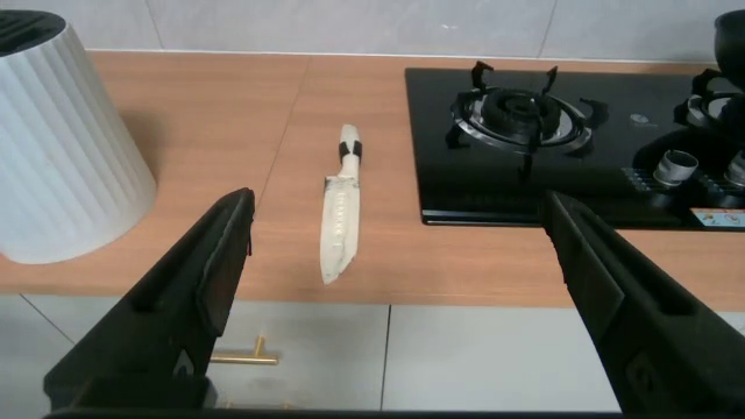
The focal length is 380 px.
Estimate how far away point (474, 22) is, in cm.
78.5
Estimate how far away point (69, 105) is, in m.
0.338
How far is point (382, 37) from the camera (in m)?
0.806
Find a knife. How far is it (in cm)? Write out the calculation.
Pixel: (338, 221)
Edges: (323, 203), (359, 205)
Apparent size = √((359 - 323)² + (205 - 203)²) = 36 px
Real size ≈ 4.4 cm
Depth = focal length · real size / apparent size = 380 · 4.4 / 36 = 46.4 cm
